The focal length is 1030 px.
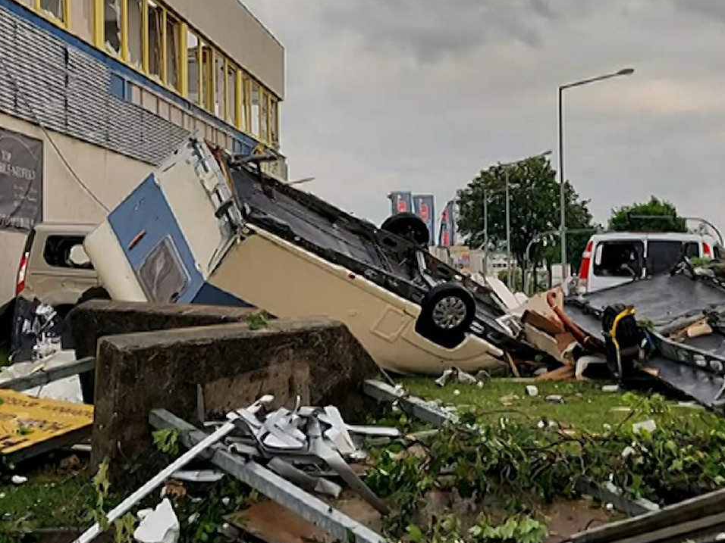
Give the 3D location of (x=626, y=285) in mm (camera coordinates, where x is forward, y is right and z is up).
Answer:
(11000, 2859, -159)

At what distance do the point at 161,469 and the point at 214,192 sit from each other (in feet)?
16.8

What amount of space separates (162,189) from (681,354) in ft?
17.9

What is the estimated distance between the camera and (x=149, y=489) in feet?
15.4

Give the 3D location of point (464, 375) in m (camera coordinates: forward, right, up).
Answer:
(9.69, 0.96, -0.97)

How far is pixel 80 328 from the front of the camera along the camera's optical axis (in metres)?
7.98

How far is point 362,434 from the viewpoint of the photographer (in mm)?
5937

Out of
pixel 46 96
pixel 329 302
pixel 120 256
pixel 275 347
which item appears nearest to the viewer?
pixel 275 347

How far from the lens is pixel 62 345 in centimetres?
1110

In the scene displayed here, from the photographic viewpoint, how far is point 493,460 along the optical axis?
16.4 feet

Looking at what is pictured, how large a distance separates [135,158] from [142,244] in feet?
29.5

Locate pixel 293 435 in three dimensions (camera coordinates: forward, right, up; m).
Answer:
(5.18, -0.34, -0.80)

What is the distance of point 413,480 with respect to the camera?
16.4ft

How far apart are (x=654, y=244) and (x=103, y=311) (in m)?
10.2

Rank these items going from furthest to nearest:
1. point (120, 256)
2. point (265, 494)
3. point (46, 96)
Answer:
point (46, 96)
point (120, 256)
point (265, 494)

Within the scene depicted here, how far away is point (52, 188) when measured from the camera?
52.0 ft

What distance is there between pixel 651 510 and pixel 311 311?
16.6 ft

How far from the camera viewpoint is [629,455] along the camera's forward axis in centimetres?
508

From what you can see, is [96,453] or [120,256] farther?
[120,256]

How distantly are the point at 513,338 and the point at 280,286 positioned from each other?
8.52 ft

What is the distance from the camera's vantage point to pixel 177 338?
547 centimetres

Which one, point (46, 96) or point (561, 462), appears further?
point (46, 96)

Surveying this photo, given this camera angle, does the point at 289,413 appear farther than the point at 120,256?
No
